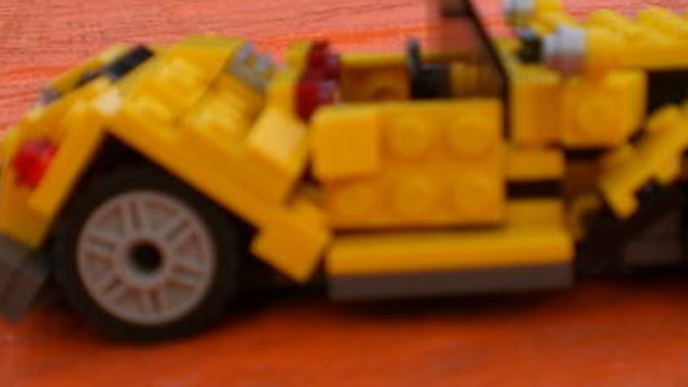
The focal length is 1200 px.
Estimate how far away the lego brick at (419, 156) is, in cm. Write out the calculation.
Edge pixels: (311, 168), (504, 160)
Real size ≈ 2.6 cm
Apparent size = √((504 − 311)² + (168 − 160)²) = 193 px
Depth = focal length × real size / apparent size = 1200 × 2.6 / 193 = 16.2 cm
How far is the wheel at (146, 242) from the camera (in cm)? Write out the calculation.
Edge pixels: (53, 252), (240, 252)
Real size ≈ 2.5 cm
Apparent size = 240 − 53 = 187 px
Depth = focal length × real size / apparent size = 1200 × 2.5 / 187 = 16.0 cm
